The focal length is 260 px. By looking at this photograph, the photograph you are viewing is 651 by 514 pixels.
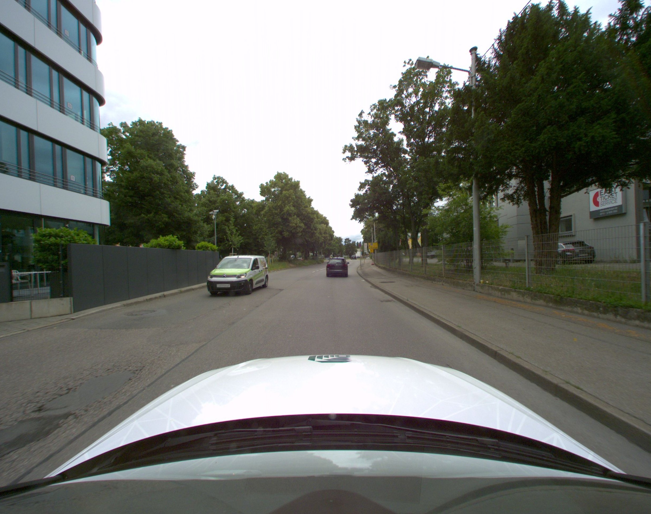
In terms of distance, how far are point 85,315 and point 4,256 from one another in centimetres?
262

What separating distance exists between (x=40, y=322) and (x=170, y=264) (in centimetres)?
564

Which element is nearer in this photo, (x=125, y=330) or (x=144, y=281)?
(x=125, y=330)

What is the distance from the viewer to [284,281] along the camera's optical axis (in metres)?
17.5

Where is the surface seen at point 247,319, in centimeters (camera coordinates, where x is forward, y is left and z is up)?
(650, 197, -156)

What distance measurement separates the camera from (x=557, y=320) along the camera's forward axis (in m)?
5.02

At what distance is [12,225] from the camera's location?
2272 centimetres

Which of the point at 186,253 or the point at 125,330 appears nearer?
the point at 125,330

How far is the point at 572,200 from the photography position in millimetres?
19641

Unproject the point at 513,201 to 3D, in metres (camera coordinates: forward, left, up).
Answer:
(11.21, -8.20, 2.36)

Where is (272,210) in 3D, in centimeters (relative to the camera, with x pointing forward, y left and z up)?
(3899, 804, 692)

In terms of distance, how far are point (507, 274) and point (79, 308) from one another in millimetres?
13688

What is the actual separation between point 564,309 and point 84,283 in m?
12.4

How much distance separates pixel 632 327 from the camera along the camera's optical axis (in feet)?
14.1

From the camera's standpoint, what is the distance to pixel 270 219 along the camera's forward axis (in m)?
39.4

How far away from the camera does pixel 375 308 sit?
7.72 m

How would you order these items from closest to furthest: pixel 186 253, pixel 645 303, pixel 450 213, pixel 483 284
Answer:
pixel 645 303, pixel 483 284, pixel 450 213, pixel 186 253

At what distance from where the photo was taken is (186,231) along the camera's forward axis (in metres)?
26.7

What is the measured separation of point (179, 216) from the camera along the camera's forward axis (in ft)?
81.8

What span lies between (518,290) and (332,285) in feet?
29.6

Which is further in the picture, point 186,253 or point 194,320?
point 186,253

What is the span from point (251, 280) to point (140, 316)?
487 cm

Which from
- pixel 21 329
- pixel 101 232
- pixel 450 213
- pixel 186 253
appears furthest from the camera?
pixel 101 232
